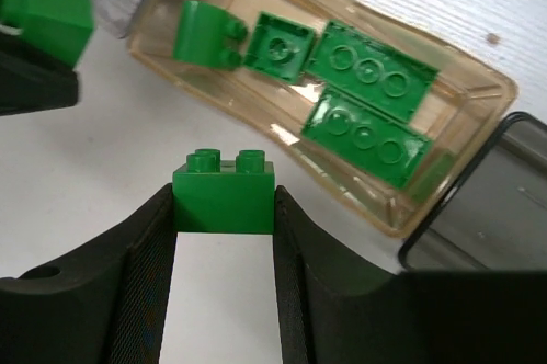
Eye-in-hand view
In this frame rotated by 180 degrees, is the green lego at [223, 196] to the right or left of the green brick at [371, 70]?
right
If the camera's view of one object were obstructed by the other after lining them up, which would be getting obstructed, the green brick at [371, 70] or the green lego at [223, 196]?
the green brick
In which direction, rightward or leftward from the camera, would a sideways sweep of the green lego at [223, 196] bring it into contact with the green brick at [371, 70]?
rightward
